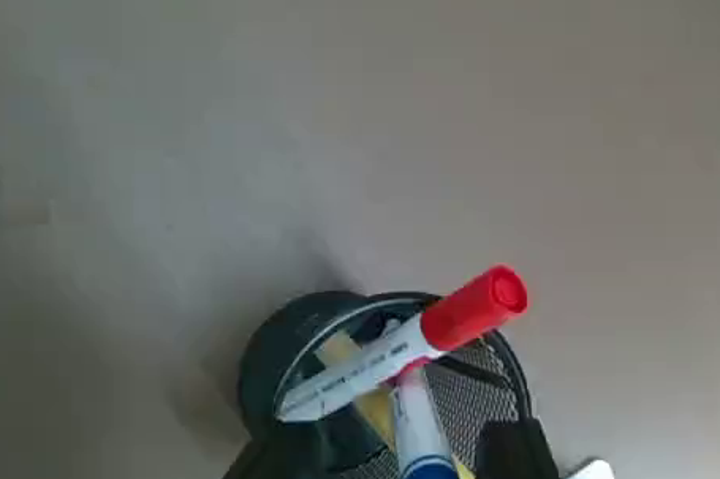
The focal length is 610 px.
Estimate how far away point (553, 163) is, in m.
0.325
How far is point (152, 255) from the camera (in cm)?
24.6
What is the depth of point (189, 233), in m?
0.252
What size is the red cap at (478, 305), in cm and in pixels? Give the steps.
Physical span ≈ 3.3 cm
Endpoints: (424, 336), (522, 282)
Span in the image = √((522 - 424)² + (336 - 282)²) = 112 px
